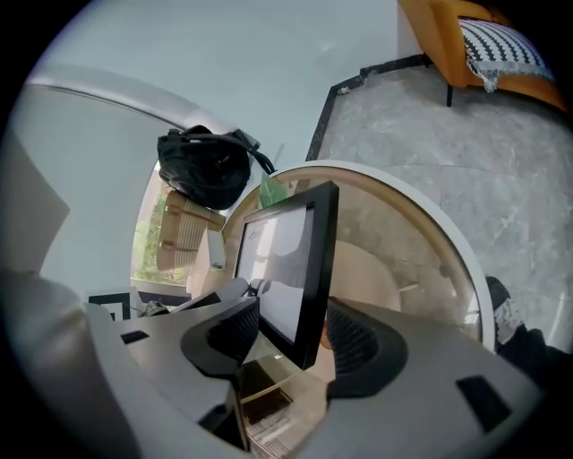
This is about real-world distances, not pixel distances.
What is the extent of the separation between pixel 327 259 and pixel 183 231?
614 millimetres

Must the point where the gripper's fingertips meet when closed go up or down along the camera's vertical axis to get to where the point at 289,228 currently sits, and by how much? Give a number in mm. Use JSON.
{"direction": "up", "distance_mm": 56}

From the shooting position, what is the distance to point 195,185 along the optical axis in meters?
0.38

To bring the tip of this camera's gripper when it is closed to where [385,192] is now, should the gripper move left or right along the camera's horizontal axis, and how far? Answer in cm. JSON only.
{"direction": "right", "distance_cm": 10.1}

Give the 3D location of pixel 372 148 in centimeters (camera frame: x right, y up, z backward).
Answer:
(44.5, 44.7, -59.6)

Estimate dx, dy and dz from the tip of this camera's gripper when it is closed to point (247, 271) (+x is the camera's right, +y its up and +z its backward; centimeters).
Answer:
(-4.5, 0.5, -5.2)

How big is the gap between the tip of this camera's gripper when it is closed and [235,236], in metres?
0.31

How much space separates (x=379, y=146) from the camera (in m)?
0.57

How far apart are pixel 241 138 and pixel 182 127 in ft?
1.31

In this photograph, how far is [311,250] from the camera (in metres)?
0.10

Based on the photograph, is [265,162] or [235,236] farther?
[265,162]

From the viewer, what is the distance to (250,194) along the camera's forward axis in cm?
31.5

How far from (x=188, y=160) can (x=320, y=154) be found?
809mm

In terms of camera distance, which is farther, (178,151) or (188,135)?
(188,135)

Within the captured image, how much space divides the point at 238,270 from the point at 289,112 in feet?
2.90

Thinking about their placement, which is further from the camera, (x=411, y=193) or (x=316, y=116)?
(x=316, y=116)

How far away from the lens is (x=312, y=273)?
0.295 ft

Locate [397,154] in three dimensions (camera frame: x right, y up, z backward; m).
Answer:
(0.517, 0.368, -0.496)

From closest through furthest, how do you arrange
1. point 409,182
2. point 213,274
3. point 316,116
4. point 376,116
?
point 213,274 → point 409,182 → point 376,116 → point 316,116

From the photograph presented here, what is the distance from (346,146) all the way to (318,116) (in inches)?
14.12

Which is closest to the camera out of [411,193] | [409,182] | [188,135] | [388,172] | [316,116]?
[411,193]

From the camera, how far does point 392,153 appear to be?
516 millimetres

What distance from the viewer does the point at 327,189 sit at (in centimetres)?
9.4

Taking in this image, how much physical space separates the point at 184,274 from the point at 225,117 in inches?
36.16

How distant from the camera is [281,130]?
0.64 metres

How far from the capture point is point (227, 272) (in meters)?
0.29

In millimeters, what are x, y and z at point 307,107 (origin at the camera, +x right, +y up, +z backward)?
(120, 847, -730)
